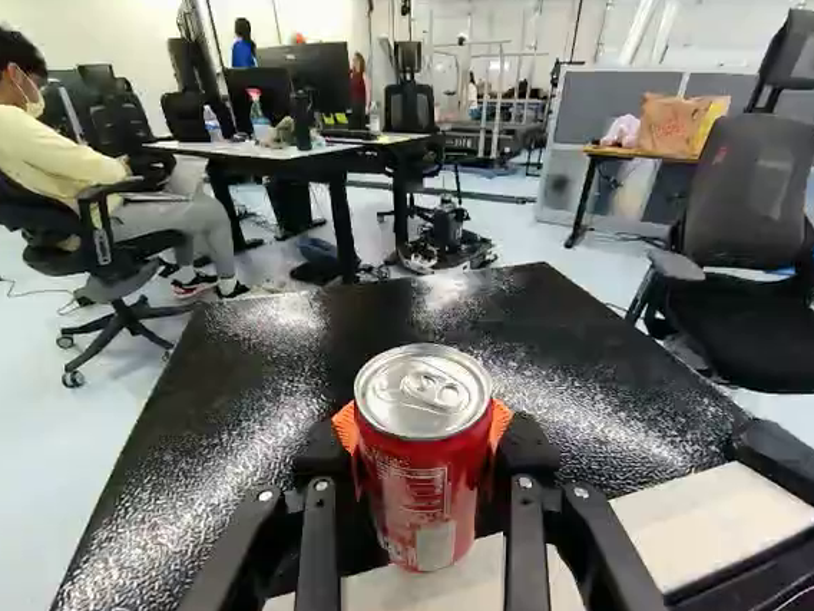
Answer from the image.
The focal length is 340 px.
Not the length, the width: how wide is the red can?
Approximately 4.7 centimeters.

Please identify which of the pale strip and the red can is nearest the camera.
The red can.

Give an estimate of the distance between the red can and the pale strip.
Approximately 19.4 centimeters.

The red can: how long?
Approximately 10.8 centimeters.

